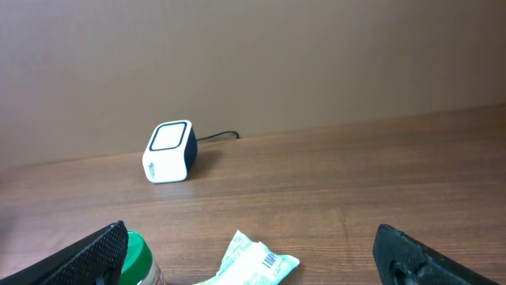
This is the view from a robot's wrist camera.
Input: Were the jar at 141,273 swapped with the white crinkled packet at 254,266, would the jar at 141,273 move toward the right side of the frame?
Output: yes
Input: A person faces the camera. To push the jar at 141,273 toward the white crinkled packet at 254,266, which way should they slide it, their left or right?
Output: left
